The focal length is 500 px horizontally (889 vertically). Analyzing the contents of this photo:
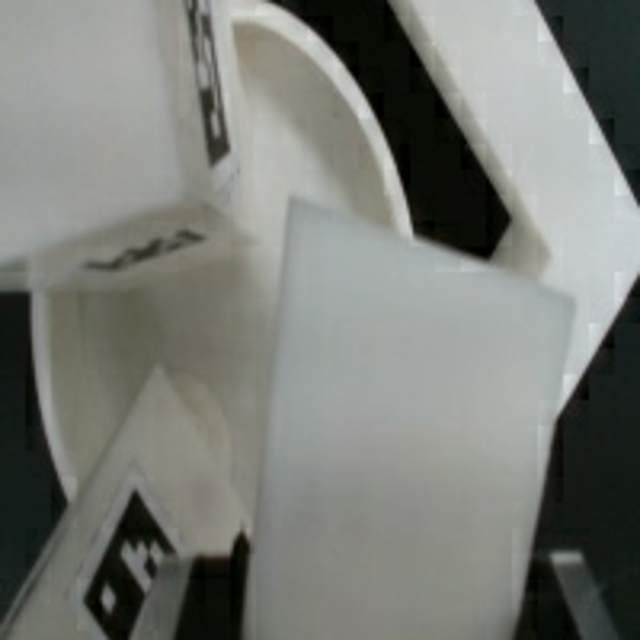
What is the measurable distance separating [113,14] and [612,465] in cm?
17.3

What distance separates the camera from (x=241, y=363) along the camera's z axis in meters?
0.160

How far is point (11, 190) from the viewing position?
70 mm

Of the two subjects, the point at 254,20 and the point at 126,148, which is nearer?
the point at 126,148

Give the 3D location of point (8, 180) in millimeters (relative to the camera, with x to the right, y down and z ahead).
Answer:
(-42, -11, 69)

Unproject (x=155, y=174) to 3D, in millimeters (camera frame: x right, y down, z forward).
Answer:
(-22, -11, 70)

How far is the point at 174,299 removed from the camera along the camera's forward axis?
0.513ft

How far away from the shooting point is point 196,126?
0.081 meters

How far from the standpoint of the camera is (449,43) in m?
0.123

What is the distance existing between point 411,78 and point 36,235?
0.359 feet

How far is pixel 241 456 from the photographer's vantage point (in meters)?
0.163

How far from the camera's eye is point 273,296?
157 millimetres

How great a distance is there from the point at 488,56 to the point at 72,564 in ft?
0.360

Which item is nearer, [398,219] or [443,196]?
[398,219]

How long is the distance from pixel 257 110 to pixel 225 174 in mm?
51

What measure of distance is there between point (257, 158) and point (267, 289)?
0.023 metres

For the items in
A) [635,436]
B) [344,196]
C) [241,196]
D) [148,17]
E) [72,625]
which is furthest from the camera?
[635,436]

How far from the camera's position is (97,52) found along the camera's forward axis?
0.222 feet

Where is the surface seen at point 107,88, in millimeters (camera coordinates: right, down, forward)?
(-28, -17, 68)

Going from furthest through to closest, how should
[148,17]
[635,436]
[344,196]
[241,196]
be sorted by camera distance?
[635,436] > [344,196] > [241,196] > [148,17]

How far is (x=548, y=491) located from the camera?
17.3 cm

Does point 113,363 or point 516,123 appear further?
point 113,363

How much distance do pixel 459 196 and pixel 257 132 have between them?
6.3 centimetres
